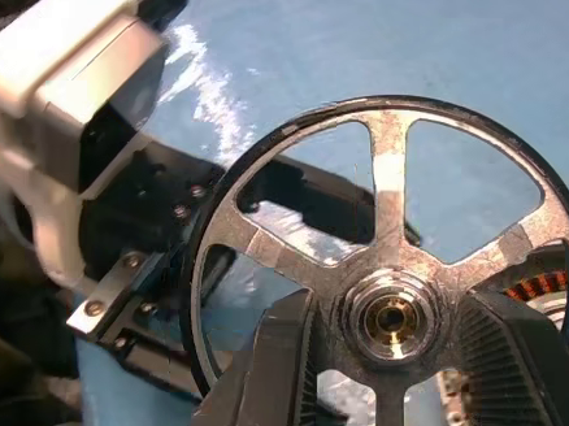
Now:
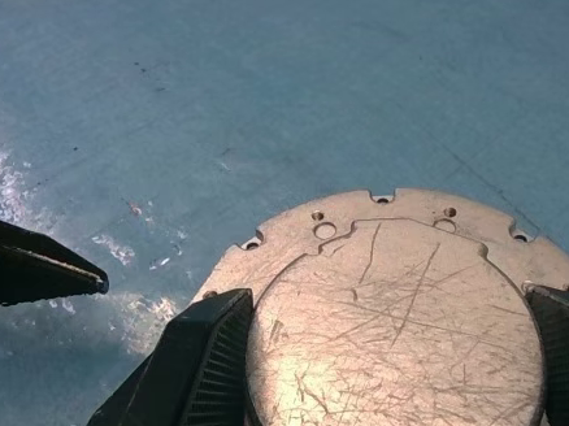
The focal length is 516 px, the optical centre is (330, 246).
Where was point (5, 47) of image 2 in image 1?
[317, 54]
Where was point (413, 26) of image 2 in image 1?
out of view
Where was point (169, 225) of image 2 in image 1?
[427, 217]
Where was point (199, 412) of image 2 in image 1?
on the gripper
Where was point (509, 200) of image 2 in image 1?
out of view
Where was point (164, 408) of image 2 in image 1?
on the gripper
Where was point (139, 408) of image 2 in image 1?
on the gripper
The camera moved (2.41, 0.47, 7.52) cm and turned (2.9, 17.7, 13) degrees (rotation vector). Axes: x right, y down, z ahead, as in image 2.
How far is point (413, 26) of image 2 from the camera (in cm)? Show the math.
Match in image 1: out of view, so can't triangulate
Estimated depth ≈ 26.5 cm
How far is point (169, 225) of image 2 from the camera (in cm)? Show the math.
Match in image 1: (427, 217)
Lens distortion: small
With the camera's turn undone = (427, 217) rotated by (-2.9, -17.7, -13) degrees = (261, 240)
Shift in x = 261 − 169 = 92 px
Pixels from centre = 261 − 330 = -69 px
Depth = (focal length × move right − pixels from centre × move ahead) ÷ shift = (516 × 2.41 − (-69) × 7.52) ÷ 92 = (1243.56 − (-518.88)) ÷ 92 = 1762.44 ÷ 92 = 19.2 cm
